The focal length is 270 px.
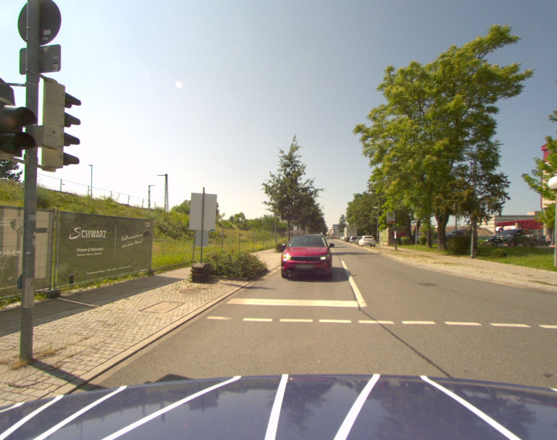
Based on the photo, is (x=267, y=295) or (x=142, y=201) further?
(x=142, y=201)

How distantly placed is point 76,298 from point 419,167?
1792cm

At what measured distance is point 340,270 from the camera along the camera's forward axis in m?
12.0

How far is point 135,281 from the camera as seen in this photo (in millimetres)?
8879

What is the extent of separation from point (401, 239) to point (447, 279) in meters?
27.0

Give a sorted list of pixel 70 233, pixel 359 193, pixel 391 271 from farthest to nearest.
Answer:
pixel 359 193 → pixel 391 271 → pixel 70 233

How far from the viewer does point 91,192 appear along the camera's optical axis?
35.2m

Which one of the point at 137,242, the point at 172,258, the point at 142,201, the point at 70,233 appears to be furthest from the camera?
the point at 142,201

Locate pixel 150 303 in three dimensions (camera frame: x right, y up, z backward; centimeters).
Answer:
(-302, -198, -631)

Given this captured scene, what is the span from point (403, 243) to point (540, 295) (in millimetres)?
27437

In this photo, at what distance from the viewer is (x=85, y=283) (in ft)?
22.9

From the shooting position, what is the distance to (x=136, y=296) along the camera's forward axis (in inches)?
273

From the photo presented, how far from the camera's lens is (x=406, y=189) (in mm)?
19732

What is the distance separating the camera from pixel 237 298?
7138mm

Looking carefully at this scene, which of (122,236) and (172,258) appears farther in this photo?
(172,258)

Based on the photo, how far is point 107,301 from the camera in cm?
642

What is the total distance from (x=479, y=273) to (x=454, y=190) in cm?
735

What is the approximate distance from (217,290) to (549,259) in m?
15.2

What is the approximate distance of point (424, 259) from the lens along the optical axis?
1555 cm

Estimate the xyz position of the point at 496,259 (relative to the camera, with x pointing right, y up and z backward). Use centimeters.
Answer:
(1135, -209, -1362)

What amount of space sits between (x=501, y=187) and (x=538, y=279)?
858 cm

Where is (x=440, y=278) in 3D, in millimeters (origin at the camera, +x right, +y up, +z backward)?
(5933, -2137, -9578)

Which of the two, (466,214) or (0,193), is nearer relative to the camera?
(466,214)
